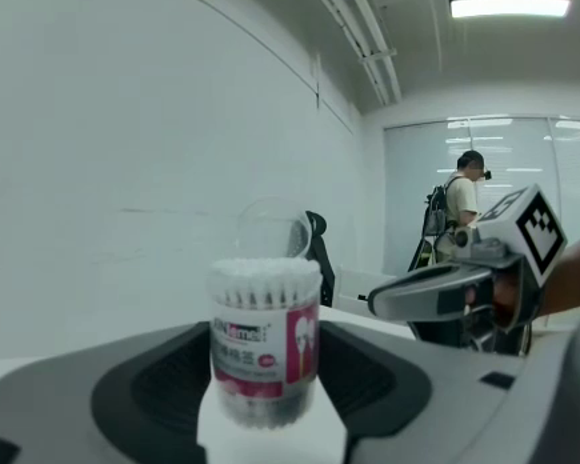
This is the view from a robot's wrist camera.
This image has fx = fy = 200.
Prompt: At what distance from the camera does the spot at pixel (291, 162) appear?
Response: Approximately 1208 mm.

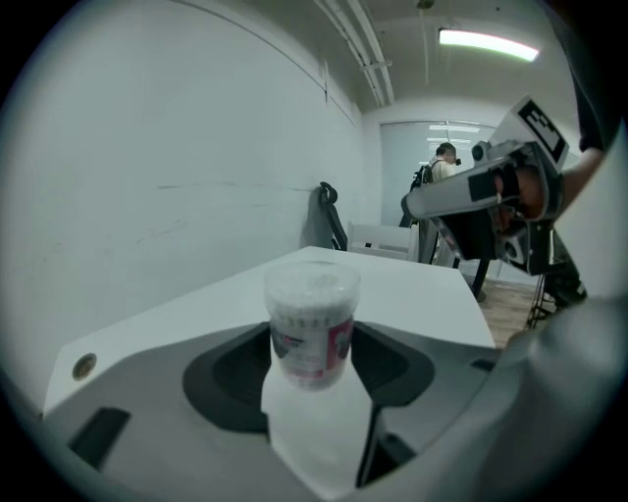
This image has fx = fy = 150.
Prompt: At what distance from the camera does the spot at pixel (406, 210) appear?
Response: Approximately 114 mm.

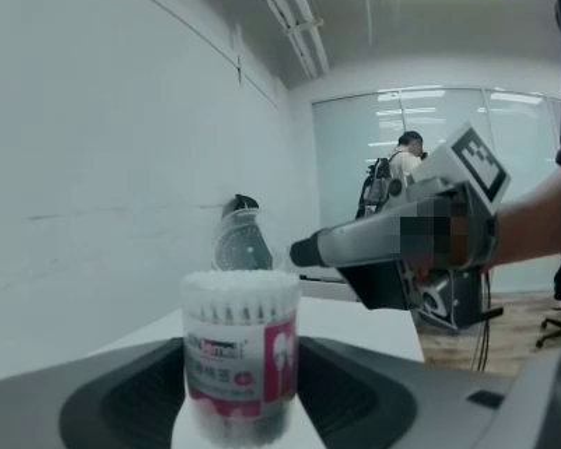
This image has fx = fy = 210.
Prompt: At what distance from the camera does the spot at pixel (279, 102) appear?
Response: Approximately 2253 mm.

